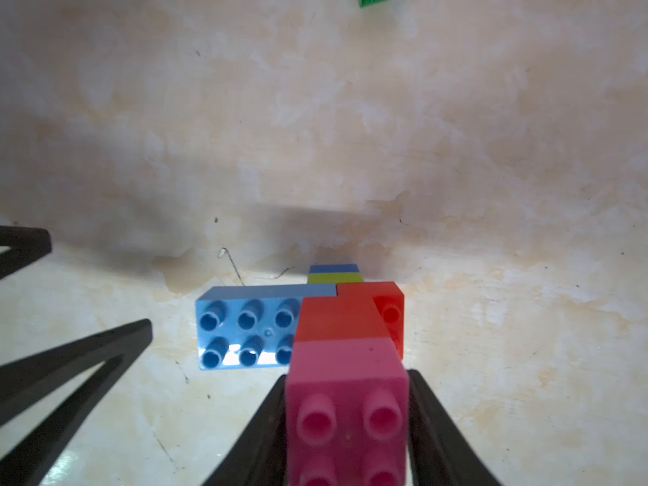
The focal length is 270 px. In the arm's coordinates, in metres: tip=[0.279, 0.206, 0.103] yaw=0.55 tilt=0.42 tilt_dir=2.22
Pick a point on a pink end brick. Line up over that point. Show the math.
Pink end brick: pixel (345, 421)
Spot straight below the gripper: (350, 389)
Gap right in the picture ≈ -0.002 m
Gap up in the picture ≈ 0.003 m
Picture right, in the arm's axes = (cos(yaw), sin(yaw)) = (cos(0.55), sin(0.55)) = (0.853, 0.523)
Picture up, in the arm's axes = (-sin(yaw), cos(yaw)) = (-0.523, 0.853)
Move = gap right × picture right + gap up × picture up = -0.002 × (0.853, 0.523) + 0.003 × (-0.523, 0.853) = (-0.003, 0.002) m
Target = tip + move = (0.279, 0.206) + (-0.003, 0.002) = (0.276, 0.208) m
Length of the move = √((-0.003)² + 0.002²) = 0.004 m
Lined up before moving (within 0.02 m)? 0.004 < 0.02, so yes
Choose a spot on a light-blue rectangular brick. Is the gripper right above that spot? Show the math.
Light-blue rectangular brick: pixel (247, 333)
Spot straight below the gripper: (350, 389)
Gap right in the picture ≈ -0.051 m
Gap up in the picture ≈ 0.004 m
Picture right, in the arm's axes = (cos(yaw), sin(yaw)) = (cos(0.55), sin(0.55)) = (0.853, 0.523)
Picture up, in the arm's axes = (-sin(yaw), cos(yaw)) = (-0.523, 0.853)
Move = gap right × picture right + gap up × picture up = -0.051 × (0.853, 0.523) + 0.004 × (-0.523, 0.853) = (-0.046, -0.023) m
Target = tip + move = (0.279, 0.206) + (-0.046, -0.023) = (0.233, 0.183) m
Length of the move = √((-0.046)² + (-0.023)²) = 0.051 m
Lined up (within 0.02 m)? 0.051 ≥ 0.02, so no
